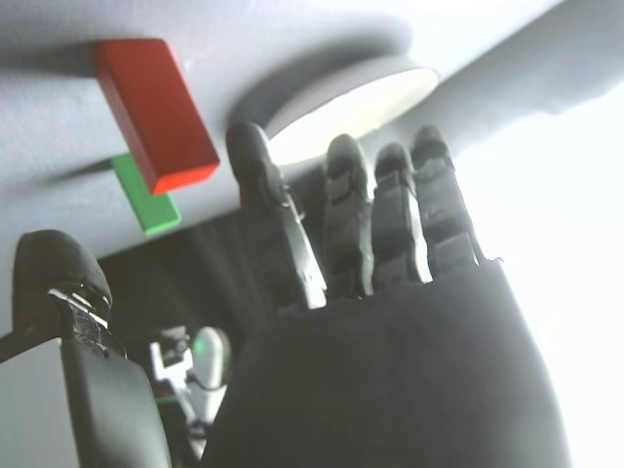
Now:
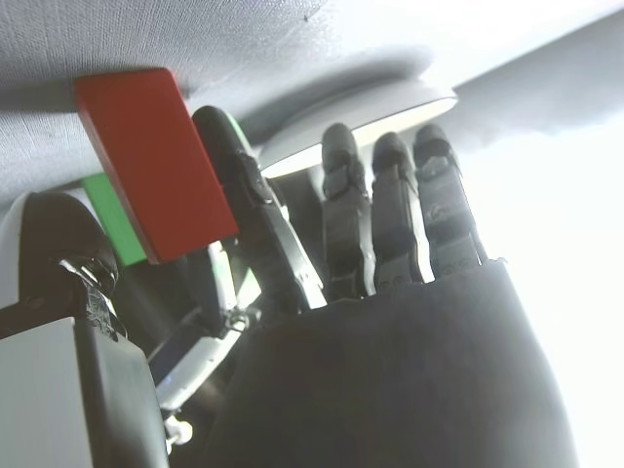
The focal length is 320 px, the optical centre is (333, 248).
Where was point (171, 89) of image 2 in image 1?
[167, 52]
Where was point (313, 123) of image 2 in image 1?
[308, 104]
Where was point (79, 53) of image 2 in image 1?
[93, 16]
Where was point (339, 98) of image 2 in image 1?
[330, 77]
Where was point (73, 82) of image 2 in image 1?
[92, 46]
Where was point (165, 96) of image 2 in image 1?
[162, 57]
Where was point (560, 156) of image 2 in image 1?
[572, 136]
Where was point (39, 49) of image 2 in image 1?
[64, 11]
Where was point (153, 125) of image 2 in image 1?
[152, 79]
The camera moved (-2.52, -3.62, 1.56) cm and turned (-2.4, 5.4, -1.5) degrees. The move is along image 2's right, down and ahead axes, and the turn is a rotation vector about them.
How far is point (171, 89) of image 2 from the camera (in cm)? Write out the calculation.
Match in image 1: (167, 52)
Lens distortion: small
Without the rotation = (167, 52) rotated by (2.4, -5.4, 1.5) degrees = (127, 16)
Parallax in y = 16 - 89 = -73 px
Pixels from centre = 16 - 248 = -232 px
Depth = (focal length * move down - pixels from centre * move ahead) / parallax = (320 * (-3.62) - (-232) * 1.56) / (-73) = (-1158.4 - (-361.92)) / (-73) = -796.48 / (-73) = 10.9 cm
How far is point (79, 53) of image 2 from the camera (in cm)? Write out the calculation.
Match in image 1: (93, 16)
Lens distortion: too large to triangulate
Estimated depth ≈ 8.0 cm
